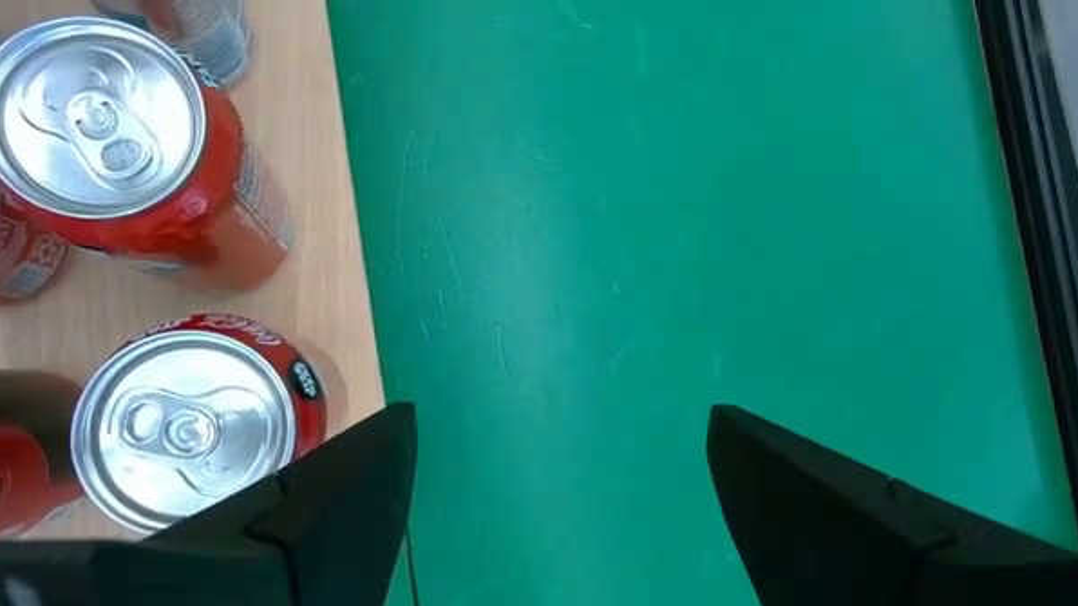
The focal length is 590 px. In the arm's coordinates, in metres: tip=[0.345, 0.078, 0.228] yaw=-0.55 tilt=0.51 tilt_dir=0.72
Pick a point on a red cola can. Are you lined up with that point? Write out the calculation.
Red cola can: at (201, 413)
Going straight down, the gripper lands at: (460, 412)
Error right in the picture ≈ -0.081 m
Error up in the picture ≈ 0.002 m
Picture right, in the arm's axes = (cos(yaw), sin(yaw)) = (cos(-0.55), sin(-0.55)) = (0.853, -0.523)
Picture up, in the arm's axes = (-sin(yaw), cos(yaw)) = (0.523, 0.853)
Move = error right · picture right + error up · picture up = -0.081 · (0.853, -0.523) + 0.002 · (0.523, 0.853) = (-0.068, 0.044) m
New position = tip + move = (0.345, 0.078) + (-0.068, 0.044) = (0.277, 0.122) m
Length of the move = √((-0.068)² + 0.044²) = 0.081 m
Lined up (within 0.02 m)? 0.081 ≥ 0.02, so no
